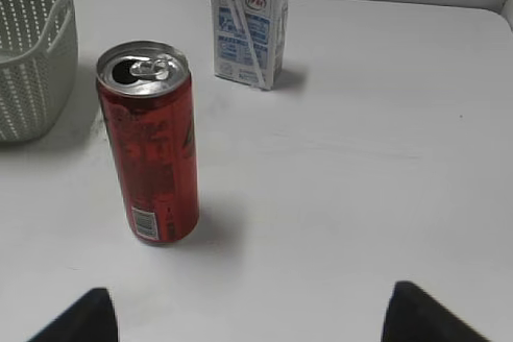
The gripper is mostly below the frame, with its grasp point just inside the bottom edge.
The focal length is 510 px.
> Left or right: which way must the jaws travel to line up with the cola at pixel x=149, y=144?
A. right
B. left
B
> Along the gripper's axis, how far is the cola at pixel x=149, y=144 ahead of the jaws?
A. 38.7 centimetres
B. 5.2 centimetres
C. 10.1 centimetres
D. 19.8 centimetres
D
